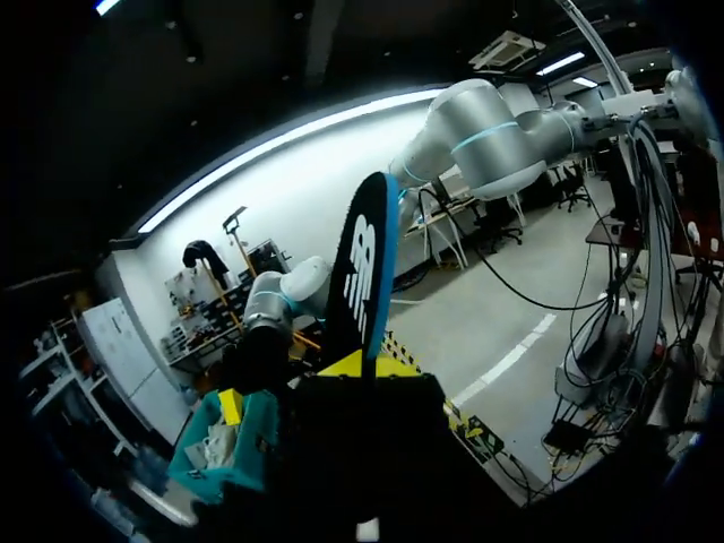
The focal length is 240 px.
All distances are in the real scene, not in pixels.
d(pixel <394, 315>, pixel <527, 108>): 4.60 m.
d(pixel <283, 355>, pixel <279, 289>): 0.15 m.
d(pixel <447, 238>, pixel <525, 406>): 2.53 m.
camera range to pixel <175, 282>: 2.55 m.
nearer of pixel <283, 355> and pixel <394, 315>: Pixel <283, 355>.
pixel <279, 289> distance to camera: 0.44 m.
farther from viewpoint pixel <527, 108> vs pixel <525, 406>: Pixel <527, 108>.
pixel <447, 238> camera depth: 3.14 m.
